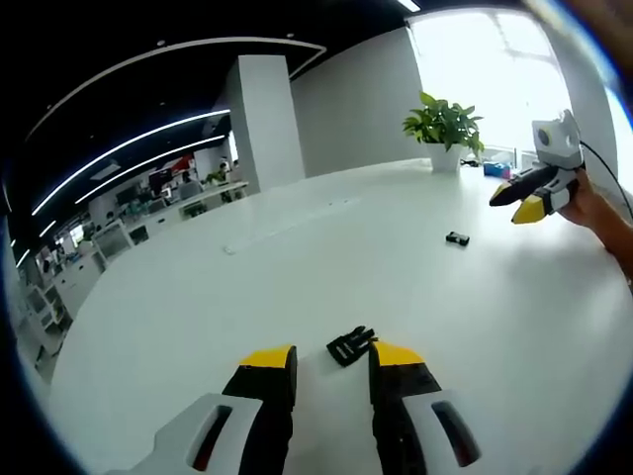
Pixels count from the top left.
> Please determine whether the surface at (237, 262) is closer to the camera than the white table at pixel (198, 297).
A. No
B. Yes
A.
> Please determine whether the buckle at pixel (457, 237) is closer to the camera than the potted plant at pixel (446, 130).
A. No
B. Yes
B.
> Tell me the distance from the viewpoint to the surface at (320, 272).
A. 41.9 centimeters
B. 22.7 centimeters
B.
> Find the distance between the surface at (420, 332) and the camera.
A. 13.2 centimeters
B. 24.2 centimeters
A.
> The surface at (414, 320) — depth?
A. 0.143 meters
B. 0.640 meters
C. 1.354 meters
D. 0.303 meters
A.
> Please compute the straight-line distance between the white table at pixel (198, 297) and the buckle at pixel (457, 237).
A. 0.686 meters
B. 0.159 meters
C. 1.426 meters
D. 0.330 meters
D.
